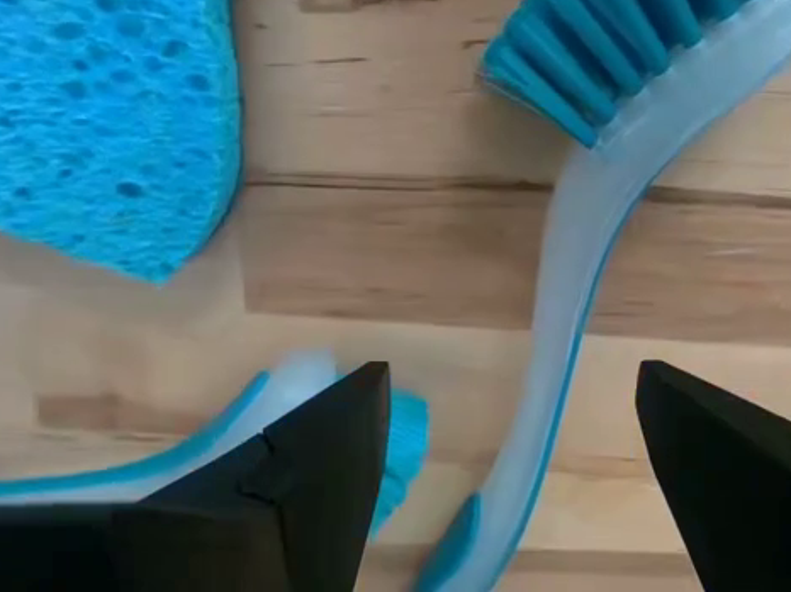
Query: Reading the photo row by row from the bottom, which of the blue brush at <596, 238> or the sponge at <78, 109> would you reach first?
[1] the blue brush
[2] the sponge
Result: 1
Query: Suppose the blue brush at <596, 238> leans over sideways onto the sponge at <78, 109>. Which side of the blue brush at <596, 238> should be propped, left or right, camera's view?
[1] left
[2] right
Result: 1
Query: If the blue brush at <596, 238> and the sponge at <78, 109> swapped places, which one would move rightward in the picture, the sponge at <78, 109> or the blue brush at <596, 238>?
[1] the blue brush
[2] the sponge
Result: 2
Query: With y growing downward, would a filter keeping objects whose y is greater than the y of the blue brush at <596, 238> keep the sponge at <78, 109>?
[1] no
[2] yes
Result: 1
